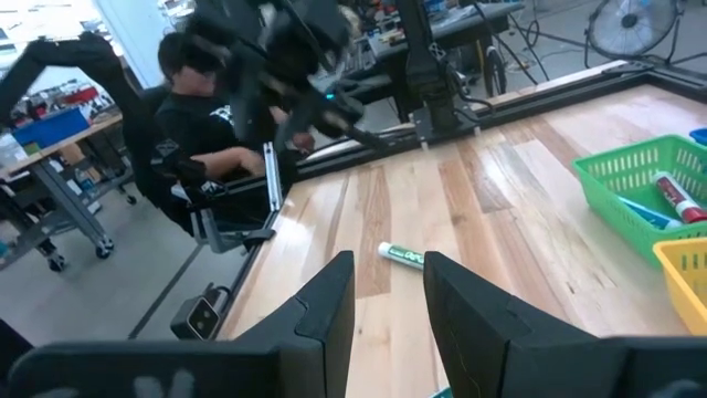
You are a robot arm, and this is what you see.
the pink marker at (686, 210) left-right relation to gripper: right
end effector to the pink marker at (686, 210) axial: 22 centimeters
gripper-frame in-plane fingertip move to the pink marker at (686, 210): right 31 centimeters, down 7 centimeters
